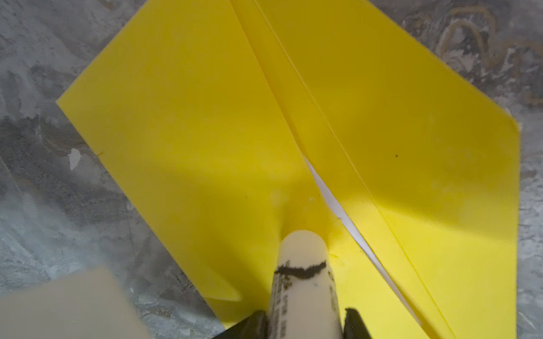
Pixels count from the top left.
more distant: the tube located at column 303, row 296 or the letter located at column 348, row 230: the letter
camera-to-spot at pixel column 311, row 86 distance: 11.3 centimeters
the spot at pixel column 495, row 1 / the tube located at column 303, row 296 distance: 11.2 centimeters
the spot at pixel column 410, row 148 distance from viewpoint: 10.8 centimeters
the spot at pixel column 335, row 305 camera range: 8.9 centimeters
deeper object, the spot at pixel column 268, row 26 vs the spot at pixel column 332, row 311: the spot at pixel column 268, row 26
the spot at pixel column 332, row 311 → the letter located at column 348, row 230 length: 4.8 centimeters
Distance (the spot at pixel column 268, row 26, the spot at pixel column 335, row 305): 9.8 centimeters
